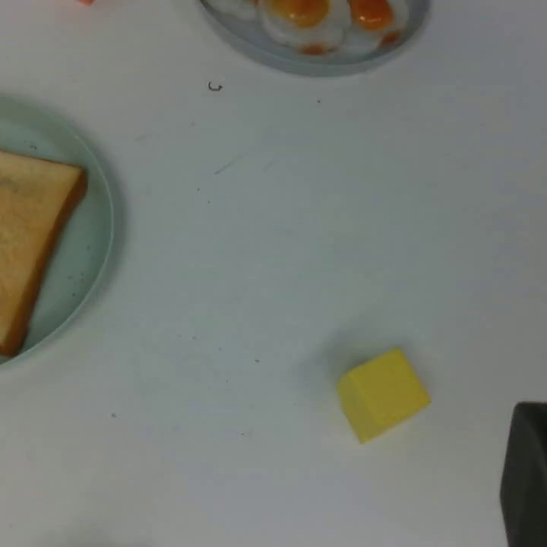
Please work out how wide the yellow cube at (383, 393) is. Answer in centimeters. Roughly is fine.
5cm.
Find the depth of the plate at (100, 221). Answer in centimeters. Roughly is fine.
41cm.
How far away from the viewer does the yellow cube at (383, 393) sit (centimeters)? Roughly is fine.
36cm.
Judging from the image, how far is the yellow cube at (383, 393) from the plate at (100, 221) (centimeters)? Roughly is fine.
19cm.
